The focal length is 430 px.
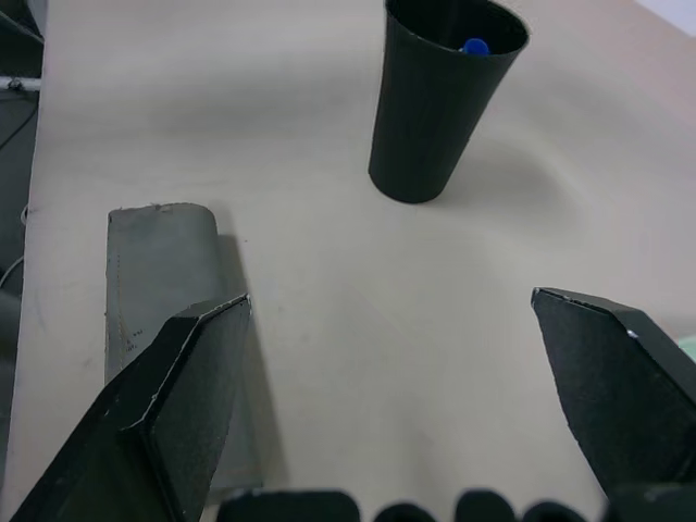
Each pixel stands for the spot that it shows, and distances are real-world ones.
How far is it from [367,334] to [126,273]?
104mm

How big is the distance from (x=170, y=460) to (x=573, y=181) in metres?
0.293

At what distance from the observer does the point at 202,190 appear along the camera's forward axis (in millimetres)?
233

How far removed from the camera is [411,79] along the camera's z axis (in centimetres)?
19.7

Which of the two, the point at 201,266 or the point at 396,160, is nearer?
the point at 201,266

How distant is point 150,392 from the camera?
0.203 feet

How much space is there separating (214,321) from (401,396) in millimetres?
117

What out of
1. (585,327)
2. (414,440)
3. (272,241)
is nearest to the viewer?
(585,327)

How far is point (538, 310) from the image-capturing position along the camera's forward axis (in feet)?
0.335

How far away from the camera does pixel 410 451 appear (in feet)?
0.538

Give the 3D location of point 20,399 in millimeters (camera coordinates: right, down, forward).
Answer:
(-122, 51, 160)

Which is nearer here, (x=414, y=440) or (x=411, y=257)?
(x=414, y=440)

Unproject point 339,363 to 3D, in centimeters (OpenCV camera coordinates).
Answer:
(-0.2, 4.3, 18.5)

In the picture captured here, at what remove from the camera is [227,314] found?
0.090 m

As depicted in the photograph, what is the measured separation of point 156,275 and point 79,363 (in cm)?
4.8

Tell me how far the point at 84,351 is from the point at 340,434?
11.0 centimetres

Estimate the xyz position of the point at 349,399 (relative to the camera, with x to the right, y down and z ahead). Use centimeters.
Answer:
(0.2, 5.6, 17.5)

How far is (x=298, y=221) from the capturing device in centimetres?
23.0

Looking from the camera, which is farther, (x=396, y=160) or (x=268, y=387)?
(x=396, y=160)

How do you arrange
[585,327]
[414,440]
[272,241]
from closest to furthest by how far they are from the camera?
[585,327] < [414,440] < [272,241]

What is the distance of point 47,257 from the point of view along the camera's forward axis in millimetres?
197

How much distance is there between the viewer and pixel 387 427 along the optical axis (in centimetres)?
16.9

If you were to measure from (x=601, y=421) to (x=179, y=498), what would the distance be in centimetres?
7.2
